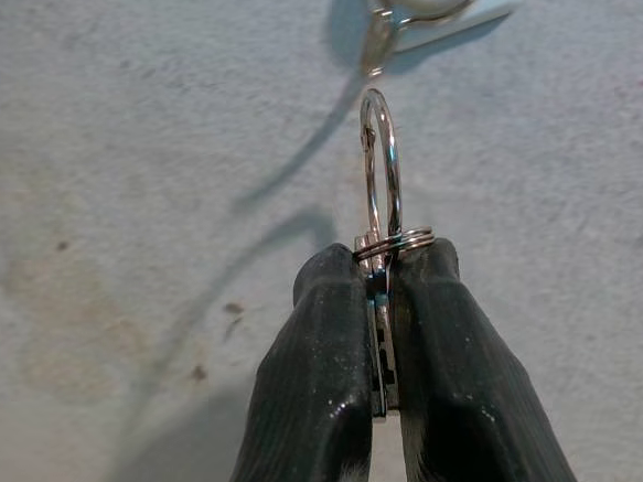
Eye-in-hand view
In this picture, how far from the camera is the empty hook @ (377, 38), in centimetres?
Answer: 13.7 centimetres
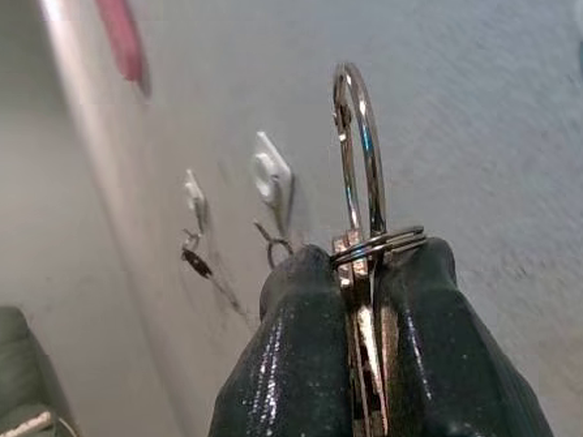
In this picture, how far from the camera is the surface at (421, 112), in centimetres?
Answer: 19.2 centimetres
